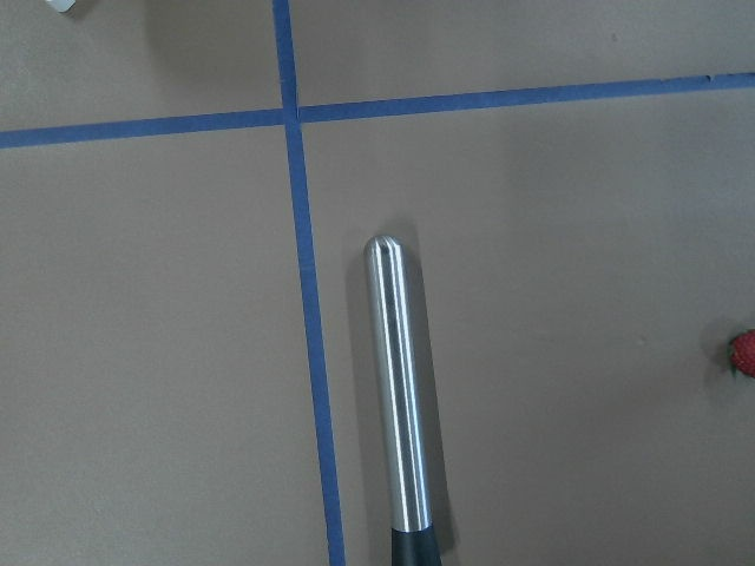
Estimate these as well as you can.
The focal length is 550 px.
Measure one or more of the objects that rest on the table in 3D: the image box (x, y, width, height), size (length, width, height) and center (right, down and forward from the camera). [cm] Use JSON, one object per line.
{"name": "silver metal rod", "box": [366, 236, 66, 296], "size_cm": [17.2, 2.4, 1.7], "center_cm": [1.2, 5.9, 32.9]}

